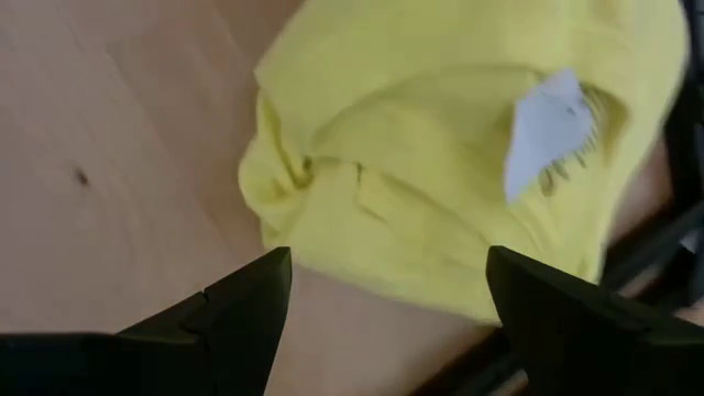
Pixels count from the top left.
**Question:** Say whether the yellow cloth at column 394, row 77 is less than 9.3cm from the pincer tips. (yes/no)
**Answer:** yes

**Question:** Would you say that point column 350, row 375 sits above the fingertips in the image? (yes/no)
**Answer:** no

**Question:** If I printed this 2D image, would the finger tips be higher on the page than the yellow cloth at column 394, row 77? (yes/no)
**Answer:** no

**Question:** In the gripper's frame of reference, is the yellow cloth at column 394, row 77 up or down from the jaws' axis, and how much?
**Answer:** up 5.2cm

